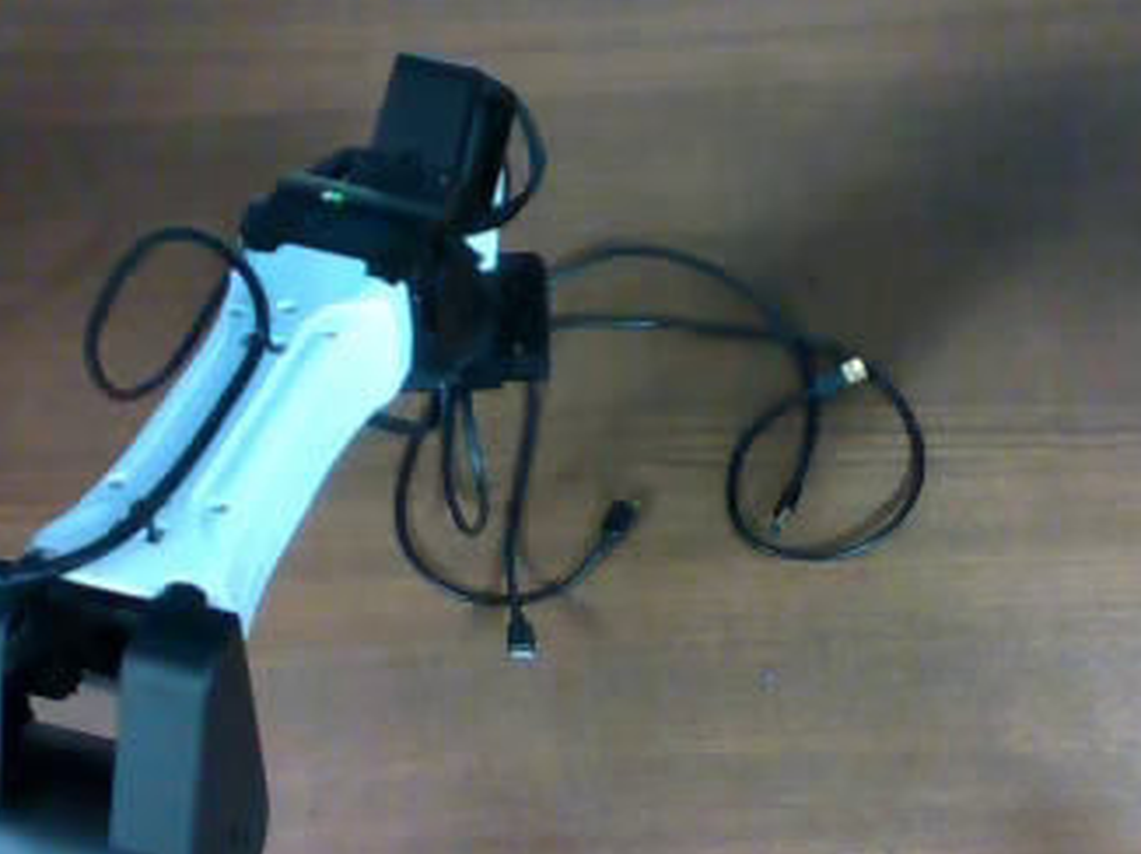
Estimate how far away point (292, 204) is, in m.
0.620
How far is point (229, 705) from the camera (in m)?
0.472
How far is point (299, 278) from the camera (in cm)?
58.8
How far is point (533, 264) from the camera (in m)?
0.800
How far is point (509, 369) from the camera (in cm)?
79.7
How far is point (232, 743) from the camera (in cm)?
48.2
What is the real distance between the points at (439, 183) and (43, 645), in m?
0.269
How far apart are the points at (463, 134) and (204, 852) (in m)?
0.338
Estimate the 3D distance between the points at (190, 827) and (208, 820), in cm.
1.0
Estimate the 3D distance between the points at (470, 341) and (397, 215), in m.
0.135
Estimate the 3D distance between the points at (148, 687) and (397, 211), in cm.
23.6
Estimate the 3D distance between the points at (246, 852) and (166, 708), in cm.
8.2
